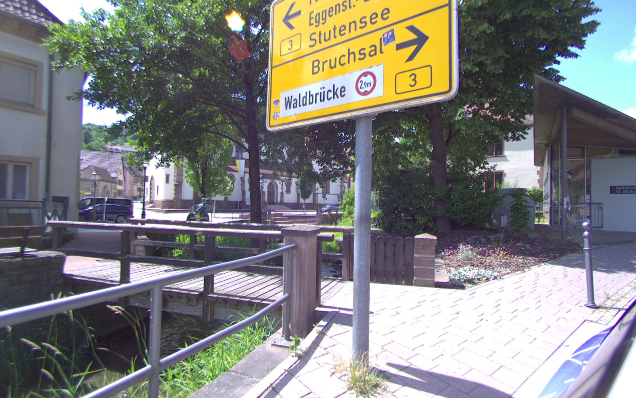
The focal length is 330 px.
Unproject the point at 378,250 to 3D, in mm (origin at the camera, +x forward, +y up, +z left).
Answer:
(12871, -2096, -2547)

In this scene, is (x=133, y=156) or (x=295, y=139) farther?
(x=295, y=139)

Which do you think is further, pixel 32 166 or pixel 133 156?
pixel 133 156

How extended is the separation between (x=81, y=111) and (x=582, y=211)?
20.1 meters

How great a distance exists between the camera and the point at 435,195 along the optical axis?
12326 millimetres

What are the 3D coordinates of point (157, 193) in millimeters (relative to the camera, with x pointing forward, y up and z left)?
(55185, 275, 26209)

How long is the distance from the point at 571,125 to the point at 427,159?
5.17 m

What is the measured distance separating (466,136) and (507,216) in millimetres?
5777

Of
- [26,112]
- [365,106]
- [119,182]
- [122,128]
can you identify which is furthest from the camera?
[119,182]

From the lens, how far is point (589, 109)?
1019 cm

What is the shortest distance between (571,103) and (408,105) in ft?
34.6

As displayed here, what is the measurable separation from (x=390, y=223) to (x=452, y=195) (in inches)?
149

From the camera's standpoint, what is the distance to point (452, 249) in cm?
798

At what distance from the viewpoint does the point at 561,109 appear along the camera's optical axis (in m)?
10.3

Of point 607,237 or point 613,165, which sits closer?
point 607,237

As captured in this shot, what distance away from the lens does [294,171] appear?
1610 cm

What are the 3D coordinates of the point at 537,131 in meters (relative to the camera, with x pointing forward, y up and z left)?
(14.63, 2.72, -9.96)

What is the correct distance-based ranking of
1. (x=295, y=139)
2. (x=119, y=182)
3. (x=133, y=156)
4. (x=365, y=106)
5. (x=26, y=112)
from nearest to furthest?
(x=365, y=106)
(x=26, y=112)
(x=133, y=156)
(x=295, y=139)
(x=119, y=182)

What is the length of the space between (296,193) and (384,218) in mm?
51479

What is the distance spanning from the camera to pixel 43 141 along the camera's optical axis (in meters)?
10.5

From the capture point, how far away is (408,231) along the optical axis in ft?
43.2

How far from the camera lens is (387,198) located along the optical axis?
14.9 metres

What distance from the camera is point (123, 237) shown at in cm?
508
